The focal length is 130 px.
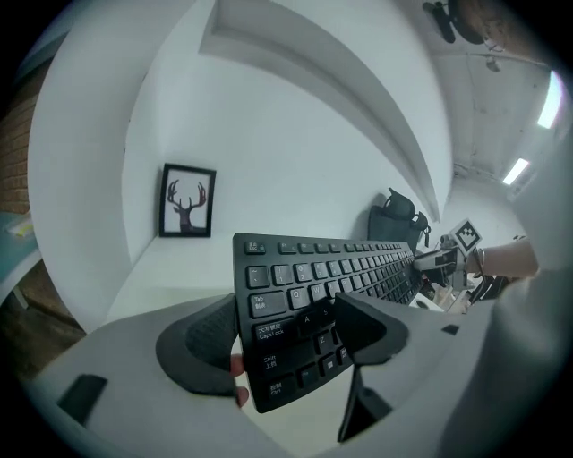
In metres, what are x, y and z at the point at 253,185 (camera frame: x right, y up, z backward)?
(-0.113, 0.143, -0.436)

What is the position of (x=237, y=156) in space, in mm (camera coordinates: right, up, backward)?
(-154, 224, -378)

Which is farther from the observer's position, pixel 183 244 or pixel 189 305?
pixel 183 244

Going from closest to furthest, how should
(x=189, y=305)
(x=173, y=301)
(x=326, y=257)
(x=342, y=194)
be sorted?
1. (x=189, y=305)
2. (x=326, y=257)
3. (x=173, y=301)
4. (x=342, y=194)

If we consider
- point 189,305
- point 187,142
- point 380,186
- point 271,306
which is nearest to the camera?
point 189,305

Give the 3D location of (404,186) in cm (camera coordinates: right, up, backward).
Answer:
(102.8, 36.6, -94.5)

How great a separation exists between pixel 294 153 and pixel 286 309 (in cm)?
49.2

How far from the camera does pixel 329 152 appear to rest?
51.6cm

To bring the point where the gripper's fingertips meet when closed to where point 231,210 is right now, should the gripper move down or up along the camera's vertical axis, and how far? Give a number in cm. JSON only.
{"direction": "up", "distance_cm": 11.1}

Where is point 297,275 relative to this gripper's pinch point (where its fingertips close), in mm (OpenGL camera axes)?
(0, 17, 8)

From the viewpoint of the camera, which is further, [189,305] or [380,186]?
[380,186]

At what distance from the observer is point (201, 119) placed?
11.35 inches

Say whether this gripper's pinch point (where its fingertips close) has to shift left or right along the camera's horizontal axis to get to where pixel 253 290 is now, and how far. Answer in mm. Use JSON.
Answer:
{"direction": "left", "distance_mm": 31}

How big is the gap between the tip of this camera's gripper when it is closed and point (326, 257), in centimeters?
3.9

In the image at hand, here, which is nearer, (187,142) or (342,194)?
(187,142)

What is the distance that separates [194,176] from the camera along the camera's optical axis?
331 mm

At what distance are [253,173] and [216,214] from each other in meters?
0.181

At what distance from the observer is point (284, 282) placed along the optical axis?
0.316ft

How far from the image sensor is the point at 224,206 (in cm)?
41.4

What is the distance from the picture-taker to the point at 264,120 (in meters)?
0.366

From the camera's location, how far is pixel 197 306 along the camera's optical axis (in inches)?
2.44

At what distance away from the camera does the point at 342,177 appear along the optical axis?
1.953 feet

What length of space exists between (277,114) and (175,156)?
34.7 cm

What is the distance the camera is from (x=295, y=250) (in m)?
0.107

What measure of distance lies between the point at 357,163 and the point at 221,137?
617 millimetres

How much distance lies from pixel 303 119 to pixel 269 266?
1.751ft

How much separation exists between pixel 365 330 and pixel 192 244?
44.3cm
